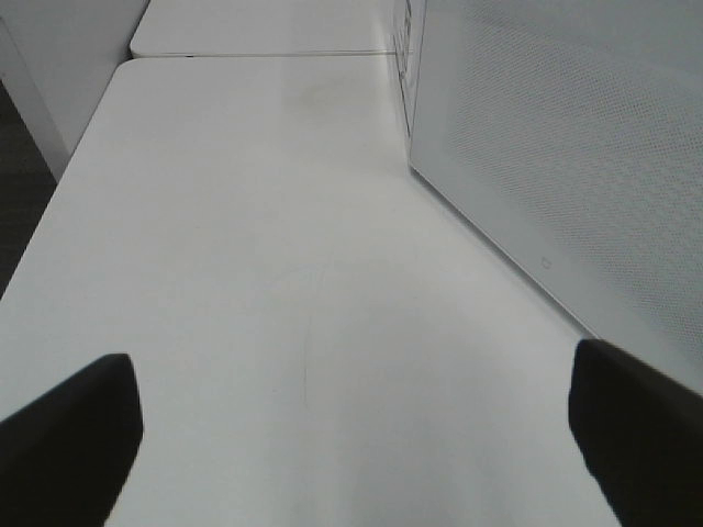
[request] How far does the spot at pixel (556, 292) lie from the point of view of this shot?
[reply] 0.434 m
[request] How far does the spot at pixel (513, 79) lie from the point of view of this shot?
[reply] 0.381 m
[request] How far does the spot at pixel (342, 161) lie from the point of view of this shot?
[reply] 0.559 m
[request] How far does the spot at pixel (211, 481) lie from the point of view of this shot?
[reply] 0.347 m
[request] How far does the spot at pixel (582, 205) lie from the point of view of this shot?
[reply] 0.370 m
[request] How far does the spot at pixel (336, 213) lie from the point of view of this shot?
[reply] 0.510 m
